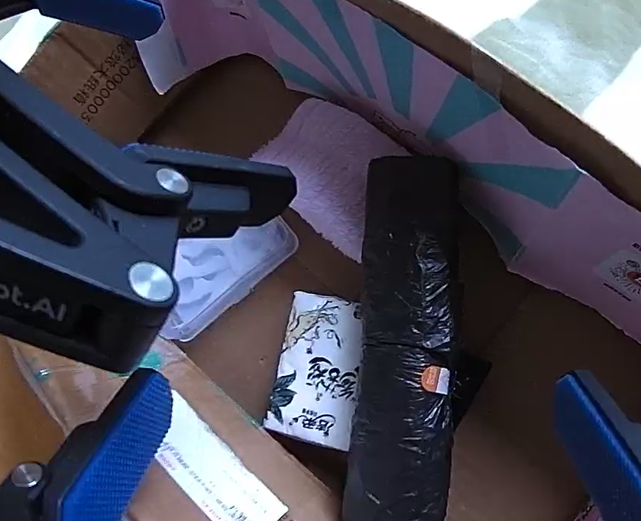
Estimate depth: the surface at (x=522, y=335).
18.1 cm

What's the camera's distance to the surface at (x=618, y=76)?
21.2 cm

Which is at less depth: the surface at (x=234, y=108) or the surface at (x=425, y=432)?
the surface at (x=425, y=432)

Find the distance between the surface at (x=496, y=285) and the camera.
18.8 cm

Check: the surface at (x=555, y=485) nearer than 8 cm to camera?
no

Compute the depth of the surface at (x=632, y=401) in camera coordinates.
16.0 cm

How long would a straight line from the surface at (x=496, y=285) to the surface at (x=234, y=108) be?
16.0 cm

